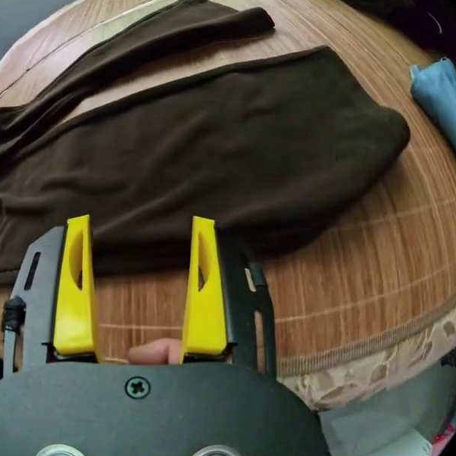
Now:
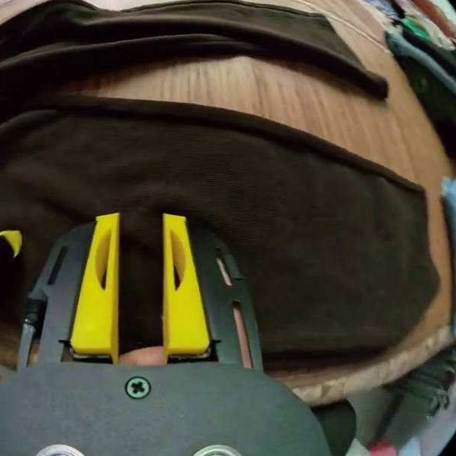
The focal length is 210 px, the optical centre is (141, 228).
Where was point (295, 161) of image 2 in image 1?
[101, 163]
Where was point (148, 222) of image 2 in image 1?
[19, 240]
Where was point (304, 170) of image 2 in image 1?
[108, 166]
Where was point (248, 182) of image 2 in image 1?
[63, 197]
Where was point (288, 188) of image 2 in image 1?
[91, 188]
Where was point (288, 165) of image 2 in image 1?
[93, 170]
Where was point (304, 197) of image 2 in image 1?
[104, 189]
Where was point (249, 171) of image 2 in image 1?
[65, 189]
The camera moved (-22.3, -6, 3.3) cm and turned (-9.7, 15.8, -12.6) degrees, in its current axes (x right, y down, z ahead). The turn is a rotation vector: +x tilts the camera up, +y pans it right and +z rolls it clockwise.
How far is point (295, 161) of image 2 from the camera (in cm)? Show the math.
Same point in image 1: (101, 163)
Lens distortion: too large to triangulate
Estimated depth ≈ 15.7 cm
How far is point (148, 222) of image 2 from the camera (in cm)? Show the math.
Same point in image 1: (19, 240)
Lens distortion: too large to triangulate
Estimated depth ≈ 16.1 cm
